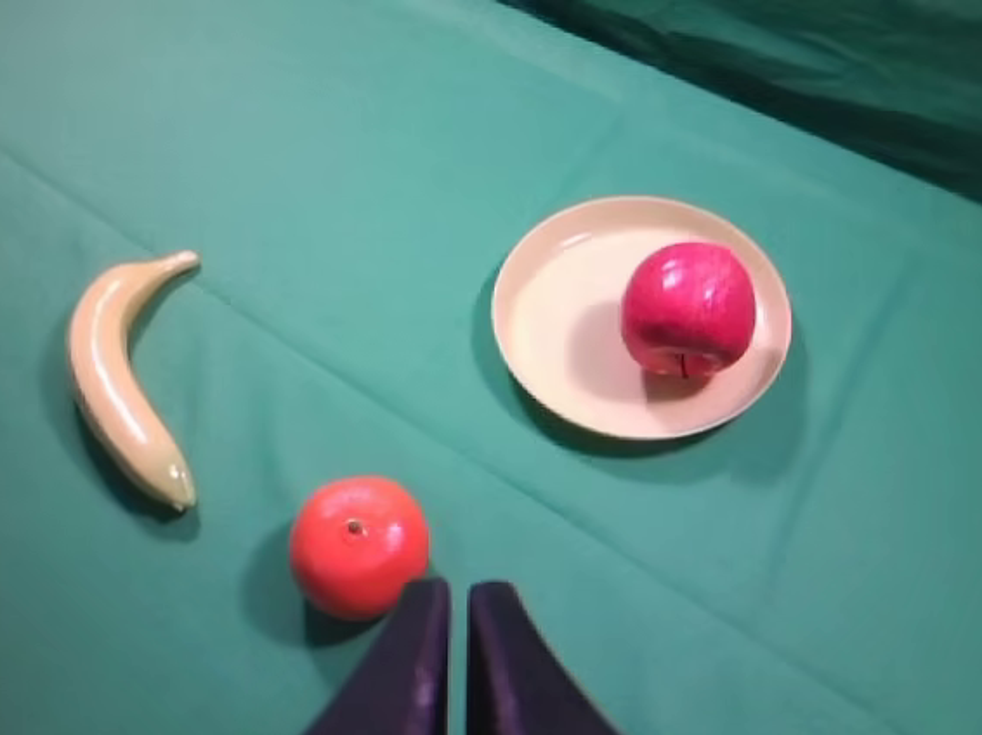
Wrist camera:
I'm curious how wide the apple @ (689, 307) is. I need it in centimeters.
~7.0 cm
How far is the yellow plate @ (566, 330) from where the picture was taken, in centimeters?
~53.3 cm
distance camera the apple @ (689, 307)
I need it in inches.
~17.3 in
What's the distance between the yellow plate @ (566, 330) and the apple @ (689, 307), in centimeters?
~10.6 cm
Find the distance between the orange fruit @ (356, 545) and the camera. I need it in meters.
~0.405 m
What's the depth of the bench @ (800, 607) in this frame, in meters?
~0.448 m
